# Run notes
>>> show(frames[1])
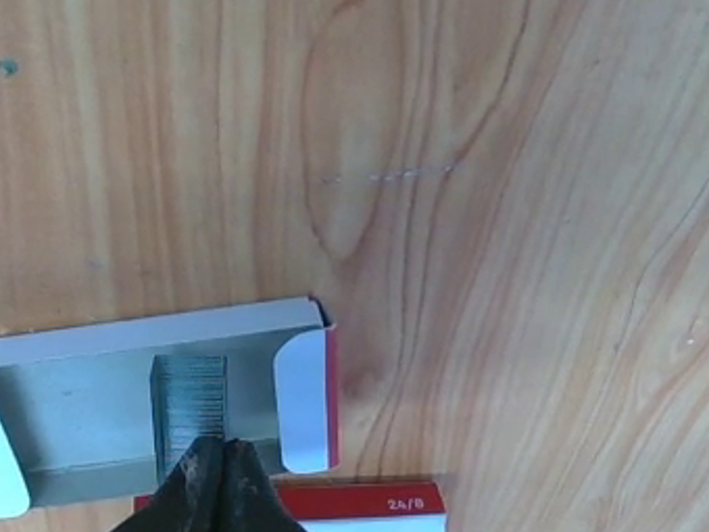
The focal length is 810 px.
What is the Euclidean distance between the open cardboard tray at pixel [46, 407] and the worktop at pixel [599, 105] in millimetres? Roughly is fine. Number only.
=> 108
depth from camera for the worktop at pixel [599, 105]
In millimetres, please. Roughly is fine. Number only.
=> 136
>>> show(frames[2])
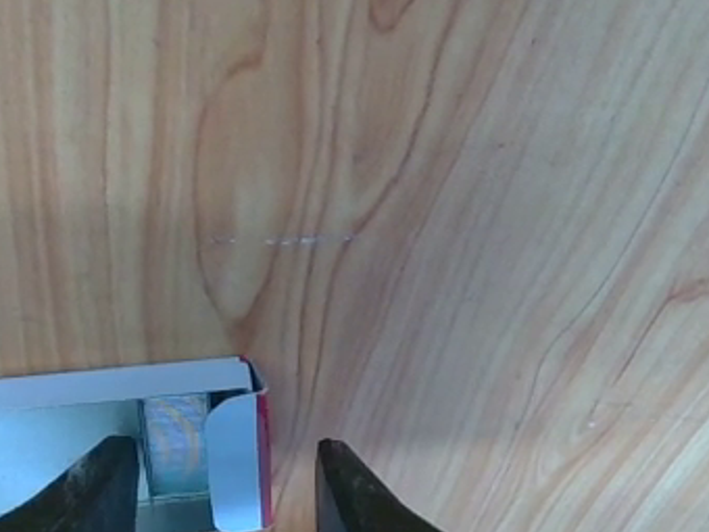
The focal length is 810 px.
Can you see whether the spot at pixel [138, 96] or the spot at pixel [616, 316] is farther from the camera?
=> spot at pixel [616, 316]
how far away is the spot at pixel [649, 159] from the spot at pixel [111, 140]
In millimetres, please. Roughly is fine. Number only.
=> 81
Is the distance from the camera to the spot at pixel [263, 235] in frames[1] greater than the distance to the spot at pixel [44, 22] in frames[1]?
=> yep
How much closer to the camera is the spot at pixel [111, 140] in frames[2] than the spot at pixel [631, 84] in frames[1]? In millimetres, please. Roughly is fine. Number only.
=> 23
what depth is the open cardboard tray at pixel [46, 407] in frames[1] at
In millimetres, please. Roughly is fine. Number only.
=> 142
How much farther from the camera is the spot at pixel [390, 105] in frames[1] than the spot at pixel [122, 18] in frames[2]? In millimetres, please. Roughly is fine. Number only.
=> 25
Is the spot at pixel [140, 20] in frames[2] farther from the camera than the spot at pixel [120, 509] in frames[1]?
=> nope
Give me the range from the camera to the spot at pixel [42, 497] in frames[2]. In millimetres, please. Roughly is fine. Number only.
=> 103
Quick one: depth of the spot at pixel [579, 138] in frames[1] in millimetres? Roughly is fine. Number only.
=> 139
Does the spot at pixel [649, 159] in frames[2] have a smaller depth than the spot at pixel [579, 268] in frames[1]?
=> yep
